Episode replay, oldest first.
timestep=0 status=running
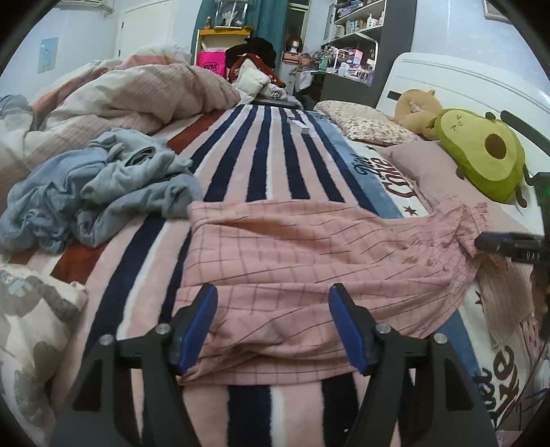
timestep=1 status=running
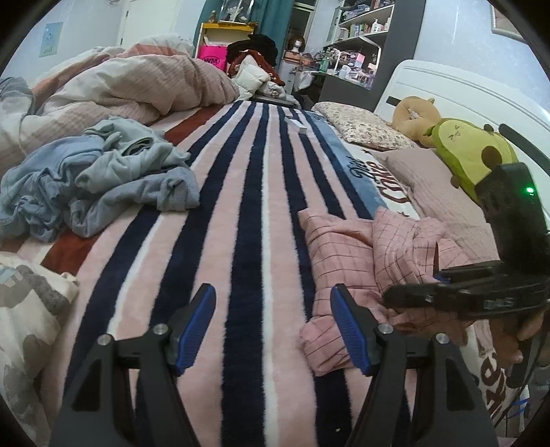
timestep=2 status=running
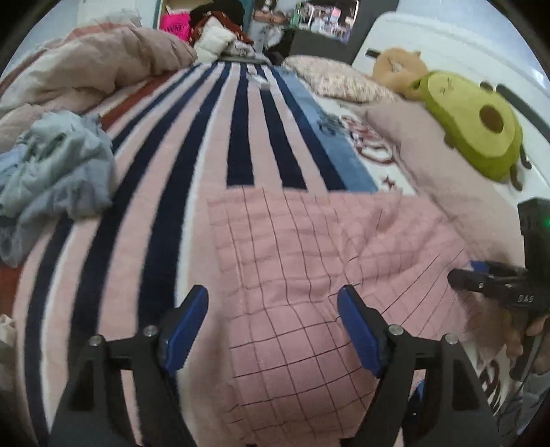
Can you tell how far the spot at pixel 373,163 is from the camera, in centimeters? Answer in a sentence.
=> The distance between the camera and the spot at pixel 373,163 comes out to 35.0 cm.
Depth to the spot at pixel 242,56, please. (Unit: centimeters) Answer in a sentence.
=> The spot at pixel 242,56 has a depth from the camera of 124.1 cm.
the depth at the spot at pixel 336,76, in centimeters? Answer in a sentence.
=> The distance between the camera and the spot at pixel 336,76 comes out to 57.9 cm.
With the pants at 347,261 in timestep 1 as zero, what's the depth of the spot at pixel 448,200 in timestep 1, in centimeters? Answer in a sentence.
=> Depth-wise, the spot at pixel 448,200 in timestep 1 exceeds the pants at 347,261 in timestep 1 by 18.9 cm.
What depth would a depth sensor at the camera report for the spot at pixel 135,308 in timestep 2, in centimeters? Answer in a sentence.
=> The spot at pixel 135,308 in timestep 2 has a depth from the camera of 13.0 cm.
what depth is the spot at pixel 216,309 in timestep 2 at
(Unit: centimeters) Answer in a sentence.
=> From where the picture was taken, the spot at pixel 216,309 in timestep 2 is about 14.8 cm away.
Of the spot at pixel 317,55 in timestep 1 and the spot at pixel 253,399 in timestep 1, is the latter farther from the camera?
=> no
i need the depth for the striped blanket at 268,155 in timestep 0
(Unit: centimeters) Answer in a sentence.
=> The depth of the striped blanket at 268,155 in timestep 0 is 48.5 cm.
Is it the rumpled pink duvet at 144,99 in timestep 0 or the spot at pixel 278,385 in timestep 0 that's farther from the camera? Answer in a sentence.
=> Comparing the spot at pixel 278,385 in timestep 0 and the rumpled pink duvet at 144,99 in timestep 0, the more distant object is the rumpled pink duvet at 144,99 in timestep 0.
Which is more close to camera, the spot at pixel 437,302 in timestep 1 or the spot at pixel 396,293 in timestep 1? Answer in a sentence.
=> Of the spot at pixel 396,293 in timestep 1 and the spot at pixel 437,302 in timestep 1, the one nearer the lens is the spot at pixel 437,302 in timestep 1.
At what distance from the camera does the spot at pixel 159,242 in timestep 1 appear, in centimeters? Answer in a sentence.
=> The range from the camera to the spot at pixel 159,242 in timestep 1 is 21.8 cm.
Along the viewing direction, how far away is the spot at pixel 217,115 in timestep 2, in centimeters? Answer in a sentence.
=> The range from the camera to the spot at pixel 217,115 in timestep 2 is 36.2 cm.
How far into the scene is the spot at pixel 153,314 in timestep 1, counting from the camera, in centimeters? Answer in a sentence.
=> The z-distance from the camera to the spot at pixel 153,314 in timestep 1 is 15.5 cm.
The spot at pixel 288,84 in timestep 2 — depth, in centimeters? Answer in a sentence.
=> Looking through the camera, the spot at pixel 288,84 in timestep 2 is about 62.5 cm away.
